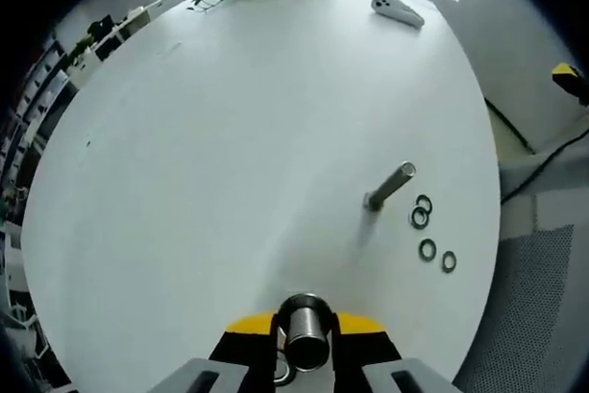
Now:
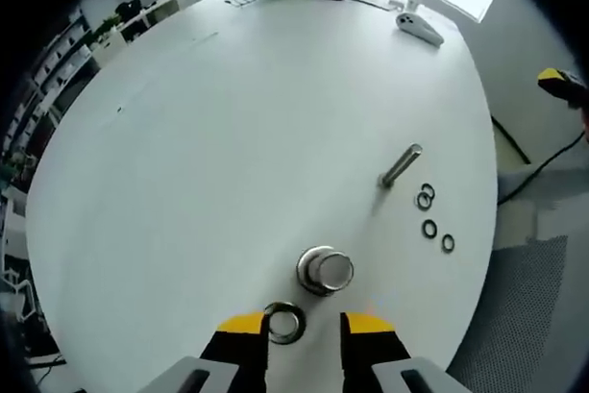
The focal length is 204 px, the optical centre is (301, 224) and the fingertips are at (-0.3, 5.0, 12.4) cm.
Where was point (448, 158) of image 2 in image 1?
[444, 159]
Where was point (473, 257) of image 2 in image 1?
[476, 272]
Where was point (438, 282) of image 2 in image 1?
[439, 305]
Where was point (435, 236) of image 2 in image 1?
[434, 257]
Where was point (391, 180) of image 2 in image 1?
[380, 200]
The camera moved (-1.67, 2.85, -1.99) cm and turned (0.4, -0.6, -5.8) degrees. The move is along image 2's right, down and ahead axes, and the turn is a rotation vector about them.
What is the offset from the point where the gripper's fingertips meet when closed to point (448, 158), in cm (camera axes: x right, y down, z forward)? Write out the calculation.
Same point in image 1: (444, 159)
Lens distortion: too large to triangulate
Depth by eye: about 18.8 cm
Right of the camera: about 17.6 cm
Down from the camera: about -7.9 cm
Offset = (right, down, depth) - fingertips = (17.6, -7.9, 18.8) - (-0.3, 5.0, 12.4) = (17.9, -12.9, 6.4) cm
Between the fingers? no
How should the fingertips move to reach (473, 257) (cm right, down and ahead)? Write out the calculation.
Same point in image 1: (476, 272)
Lens distortion: too large to triangulate
Depth by eye: about 16.1 cm
Right of the camera: about 18.7 cm
Down from the camera: about 3.7 cm
Offset = (right, down, depth) - fingertips = (18.7, 3.7, 16.1) - (-0.3, 5.0, 12.4) = (19.0, -1.3, 3.7) cm
Between the fingers? no
